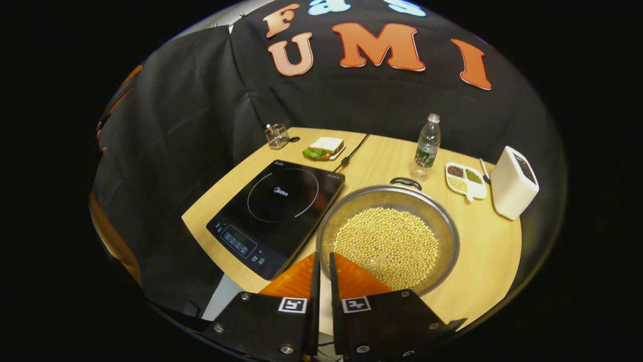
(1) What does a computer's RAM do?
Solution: Temporarily stores data in use
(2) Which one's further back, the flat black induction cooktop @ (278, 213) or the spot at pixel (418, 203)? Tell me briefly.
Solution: That's the flat black induction cooktop @ (278, 213).
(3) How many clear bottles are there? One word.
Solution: One
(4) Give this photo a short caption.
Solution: A robot gripper faces a tabletop cooking setup against a black curtain.
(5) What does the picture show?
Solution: A gripper reaches toward a wooden table holding a black cooktop, a metal pan of small yellowish round pieces, a sandwich, a clear bottle and a divided white dish.
